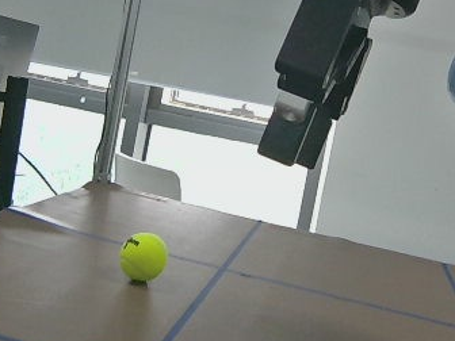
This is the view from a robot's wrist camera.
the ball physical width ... 0.066 m
